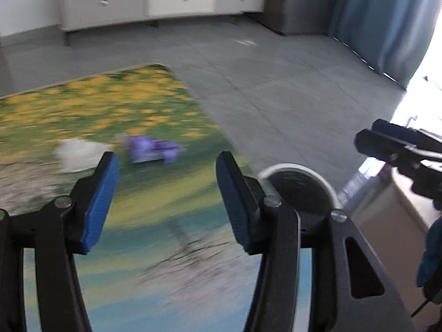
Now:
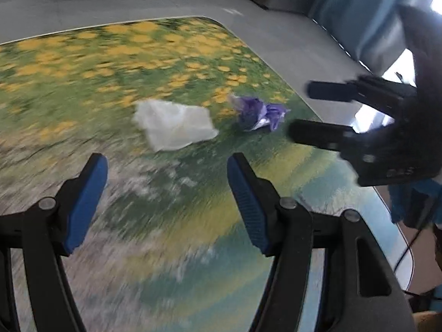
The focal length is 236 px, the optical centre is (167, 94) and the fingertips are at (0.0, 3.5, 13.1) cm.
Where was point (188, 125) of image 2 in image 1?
[91, 156]
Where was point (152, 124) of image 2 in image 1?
[66, 154]
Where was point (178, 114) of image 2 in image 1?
[85, 148]
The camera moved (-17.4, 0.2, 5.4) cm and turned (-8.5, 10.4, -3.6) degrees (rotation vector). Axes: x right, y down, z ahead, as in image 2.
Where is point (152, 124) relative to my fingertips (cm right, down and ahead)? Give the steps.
In image 1: (66, 154)
Lens distortion: too large to triangulate
Depth by eye ≈ 20.9 cm
Right of the camera = (x − centre x) × depth / focal length = (152 − 167) × 20.9 / 236 = -1.3 cm
Down from the camera = (y − centre y) × depth / focal length = (124 − 94) × 20.9 / 236 = 2.7 cm
Offset = (right, down, depth) − fingertips = (-1.3, 2.7, 20.9) − (0.0, 3.5, 13.1) = (-1.3, -0.8, 7.8) cm
Would the fingertips close on that exact spot? no
